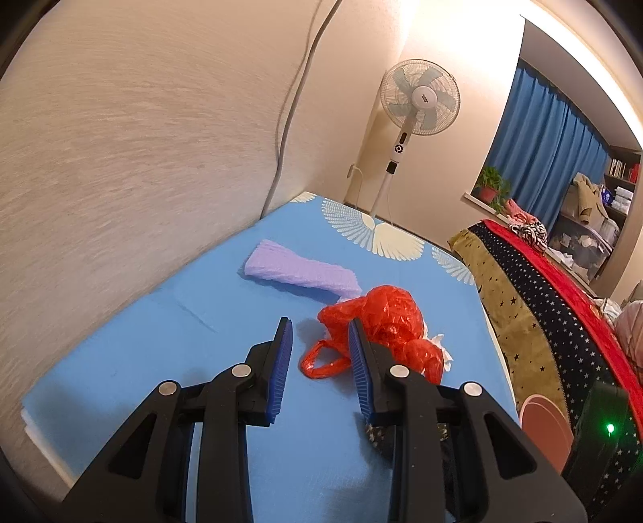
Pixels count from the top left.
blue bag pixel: not in frame
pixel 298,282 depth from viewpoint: 12 inches
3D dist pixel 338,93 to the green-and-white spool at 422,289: no green-and-white spool in this image
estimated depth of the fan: 38 inches
